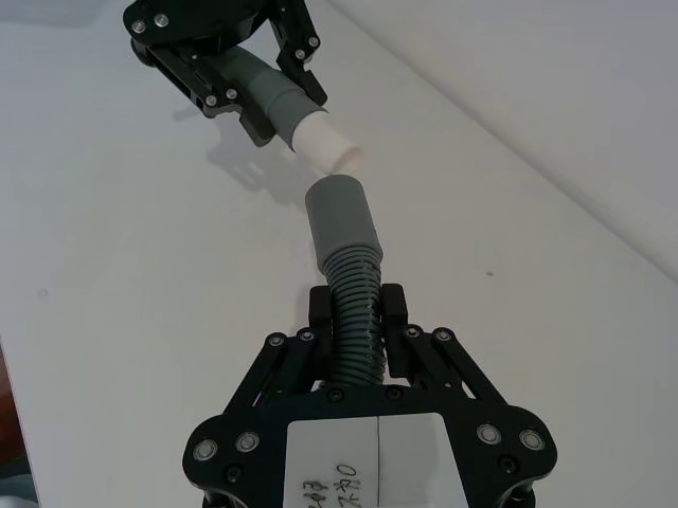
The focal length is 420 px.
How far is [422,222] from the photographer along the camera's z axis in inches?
12.92

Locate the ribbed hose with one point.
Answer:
(355,307)

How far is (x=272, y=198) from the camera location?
0.32 m

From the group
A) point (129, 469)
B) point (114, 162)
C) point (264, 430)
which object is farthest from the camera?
point (114, 162)

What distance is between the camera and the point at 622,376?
0.918 feet

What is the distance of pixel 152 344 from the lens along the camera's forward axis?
0.811 feet

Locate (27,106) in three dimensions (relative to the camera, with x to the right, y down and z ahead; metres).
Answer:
(-0.243, -0.114, 0.318)

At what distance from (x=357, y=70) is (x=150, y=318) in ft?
1.00

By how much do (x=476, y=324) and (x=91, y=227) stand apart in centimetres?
27.4

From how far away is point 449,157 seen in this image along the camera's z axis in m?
0.37

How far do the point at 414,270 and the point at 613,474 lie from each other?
17.0cm

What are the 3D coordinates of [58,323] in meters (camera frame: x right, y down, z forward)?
(-0.170, 0.042, 0.249)

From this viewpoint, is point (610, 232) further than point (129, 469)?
Yes

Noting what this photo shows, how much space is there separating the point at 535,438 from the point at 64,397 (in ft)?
0.79

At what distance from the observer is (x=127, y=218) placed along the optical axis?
0.29 metres

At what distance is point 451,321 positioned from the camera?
0.937 feet

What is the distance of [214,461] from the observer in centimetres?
9.3

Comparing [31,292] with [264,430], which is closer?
[264,430]
